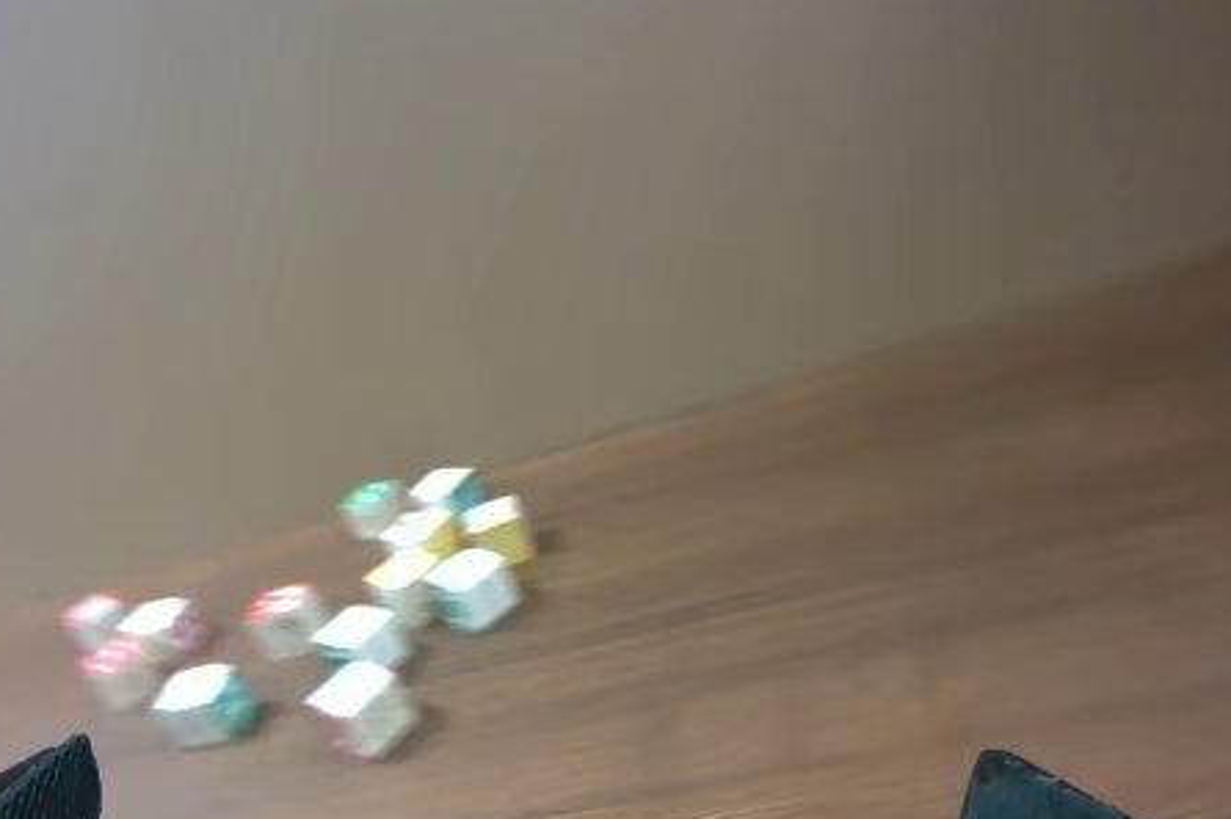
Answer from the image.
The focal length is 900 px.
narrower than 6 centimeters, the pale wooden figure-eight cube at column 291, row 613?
yes
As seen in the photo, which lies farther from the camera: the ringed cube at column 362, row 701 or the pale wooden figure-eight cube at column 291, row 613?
the pale wooden figure-eight cube
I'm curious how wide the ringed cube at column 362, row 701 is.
~4.0 centimeters
